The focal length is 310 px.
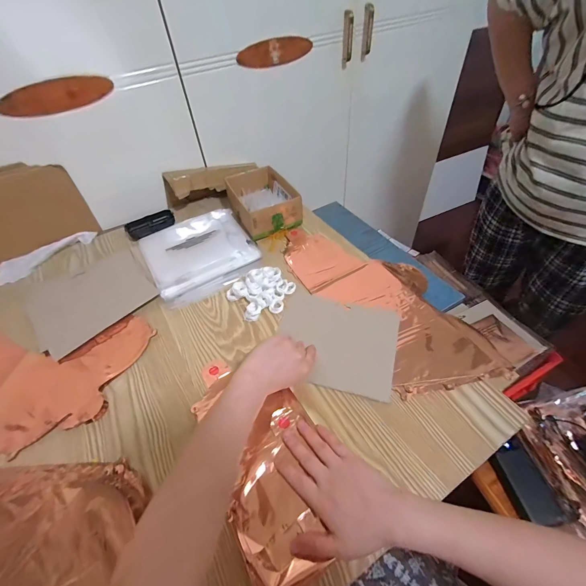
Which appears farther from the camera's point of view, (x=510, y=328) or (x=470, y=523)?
(x=510, y=328)

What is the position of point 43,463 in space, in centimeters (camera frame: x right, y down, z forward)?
(-32.9, 22.4, 40.8)

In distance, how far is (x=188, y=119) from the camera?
0.730 metres

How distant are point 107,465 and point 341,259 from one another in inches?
19.80

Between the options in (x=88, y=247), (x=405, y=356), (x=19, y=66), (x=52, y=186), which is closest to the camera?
(x=405, y=356)

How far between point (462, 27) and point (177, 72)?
88.7cm

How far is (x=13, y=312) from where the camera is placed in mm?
587

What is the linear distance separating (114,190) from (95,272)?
213 mm

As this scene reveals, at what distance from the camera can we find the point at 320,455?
1.241 ft

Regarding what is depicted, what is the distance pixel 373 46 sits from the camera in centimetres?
107.1

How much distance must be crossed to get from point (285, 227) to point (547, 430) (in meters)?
0.739

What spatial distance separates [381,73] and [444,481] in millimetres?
1259

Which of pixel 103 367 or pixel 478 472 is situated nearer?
pixel 103 367

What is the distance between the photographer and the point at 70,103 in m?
0.601

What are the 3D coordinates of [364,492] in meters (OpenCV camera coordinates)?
(0.077, 0.214, 0.332)

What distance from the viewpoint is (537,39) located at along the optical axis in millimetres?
676

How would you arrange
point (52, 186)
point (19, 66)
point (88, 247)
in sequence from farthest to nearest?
point (88, 247), point (52, 186), point (19, 66)

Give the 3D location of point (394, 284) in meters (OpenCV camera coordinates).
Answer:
(0.188, -0.016, 0.577)

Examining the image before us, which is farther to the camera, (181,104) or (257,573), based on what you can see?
(181,104)

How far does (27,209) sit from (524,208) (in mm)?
1141

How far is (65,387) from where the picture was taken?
0.474 m

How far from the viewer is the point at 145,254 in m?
0.675

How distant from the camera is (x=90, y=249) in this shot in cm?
71.6
